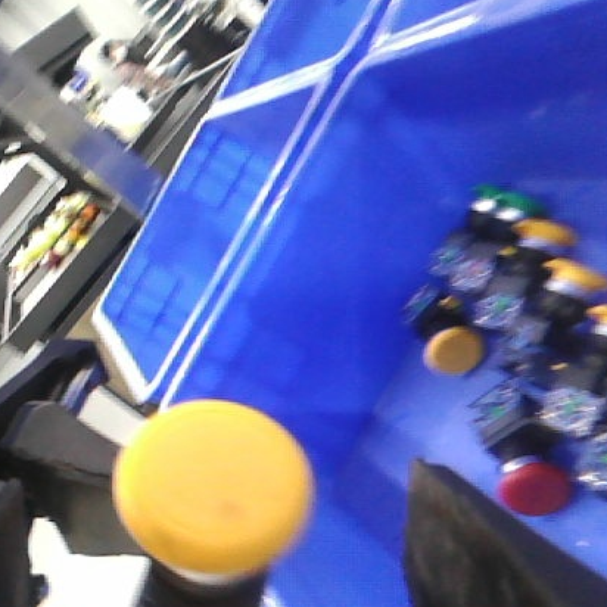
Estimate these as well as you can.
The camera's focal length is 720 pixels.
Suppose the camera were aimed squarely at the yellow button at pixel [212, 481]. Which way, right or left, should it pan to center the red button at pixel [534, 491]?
right
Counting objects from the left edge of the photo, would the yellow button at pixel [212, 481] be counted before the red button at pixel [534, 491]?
yes
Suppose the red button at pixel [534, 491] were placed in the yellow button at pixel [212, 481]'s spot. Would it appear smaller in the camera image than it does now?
no
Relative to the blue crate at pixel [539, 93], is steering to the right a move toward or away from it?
toward
